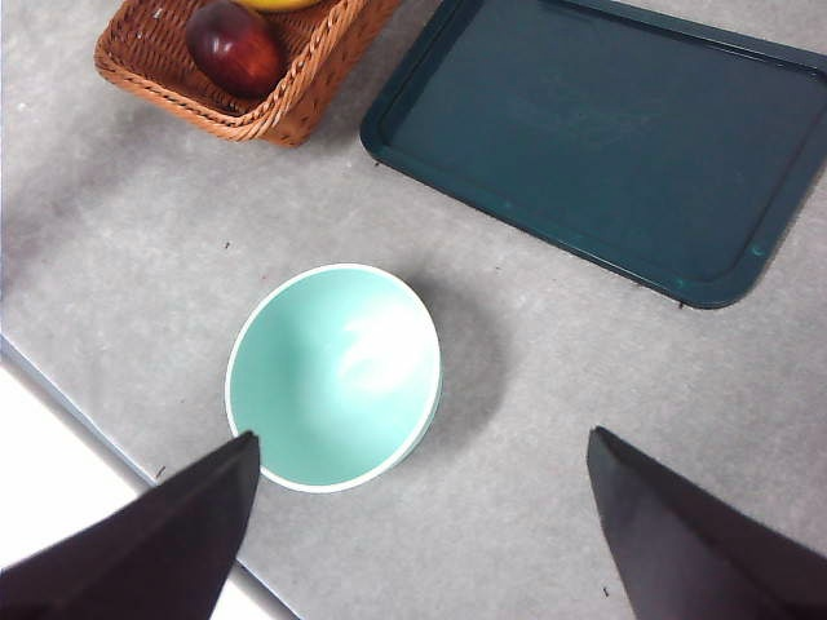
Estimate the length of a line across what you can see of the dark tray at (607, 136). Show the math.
Real size: about 27.4 cm
Opposite edges: (422, 28), (803, 202)
Size in pixels = sqrt((803 - 422)^2 + (202 - 28)^2) = 419 px
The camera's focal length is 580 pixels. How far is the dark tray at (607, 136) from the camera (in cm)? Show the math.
Depth = focal length * real size / size in pixels = 580 * 27.4 / 419 = 37.9 cm
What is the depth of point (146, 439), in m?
0.387
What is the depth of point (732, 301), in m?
0.304
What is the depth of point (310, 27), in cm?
44.7
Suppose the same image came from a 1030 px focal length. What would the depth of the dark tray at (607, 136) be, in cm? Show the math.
Depth = focal length * real size / size in pixels = 1030 * 27.4 / 419 = 67.4 cm
